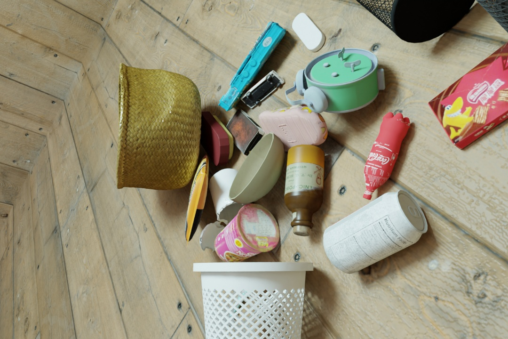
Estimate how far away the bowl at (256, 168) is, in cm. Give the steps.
Edge pixels: (277, 136), (237, 202)
Actual size ≈ 15.0 cm
Apparent size = √((277 − 237)² + (202 − 136)²) = 77 px
Focal length ≈ 430 px
Depth = focal length × actual size / apparent size = 430 × 15.0 / 77 = 83.8 cm
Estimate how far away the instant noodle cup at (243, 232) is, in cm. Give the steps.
Edge pixels: (214, 241), (279, 241)
Actual size ≈ 12.7 cm
Apparent size = 279 − 214 = 65 px
Depth = focal length × actual size / apparent size = 430 × 12.7 / 65 = 84.0 cm
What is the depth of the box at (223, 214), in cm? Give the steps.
Edge pixels: (228, 168), (214, 250)
Actual size ≈ 17.9 cm
Apparent size = √((228 − 214)² + (250 − 168)²) = 83 px
Depth = focal length × actual size / apparent size = 430 × 17.9 / 83 = 92.7 cm
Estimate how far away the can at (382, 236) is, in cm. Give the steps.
Edge pixels: (326, 255), (420, 208)
Actual size ≈ 15.3 cm
Apparent size = √((420 − 326)² + (255 − 208)²) = 105 px
Depth = focal length × actual size / apparent size = 430 × 15.3 / 105 = 62.7 cm
